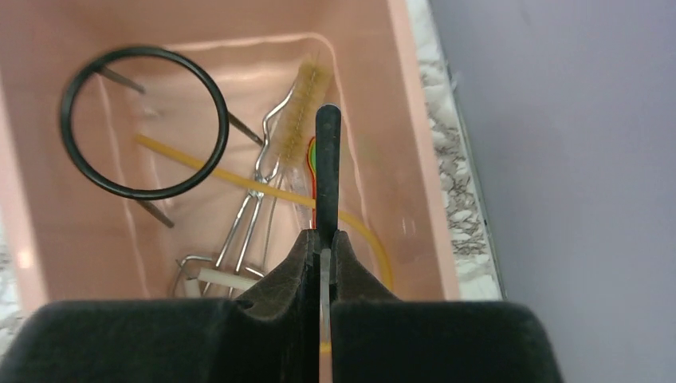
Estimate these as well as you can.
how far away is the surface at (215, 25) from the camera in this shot The distance from the camera to the surface at (215, 25) is 255 millimeters.
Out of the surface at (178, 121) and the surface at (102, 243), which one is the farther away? Ranking the surface at (178, 121) and the surface at (102, 243) by depth, the farther comes out as the surface at (178, 121).
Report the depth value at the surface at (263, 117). The surface at (263, 117) lies at roughly 315 millimeters from the camera.
